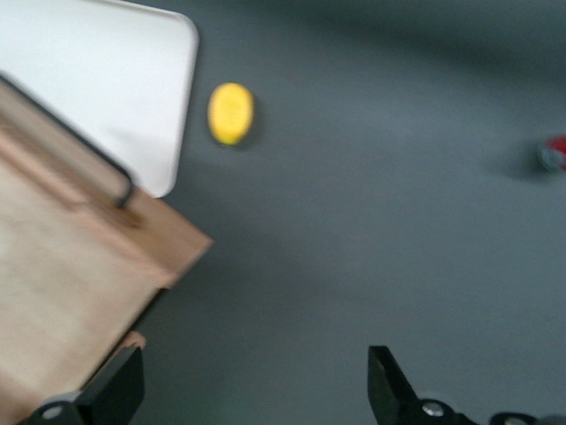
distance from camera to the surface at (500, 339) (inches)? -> 24.5 in
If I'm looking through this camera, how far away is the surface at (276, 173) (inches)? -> 22.9 in
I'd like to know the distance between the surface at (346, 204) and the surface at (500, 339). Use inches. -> 13.5 in
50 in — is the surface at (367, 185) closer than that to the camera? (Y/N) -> Y
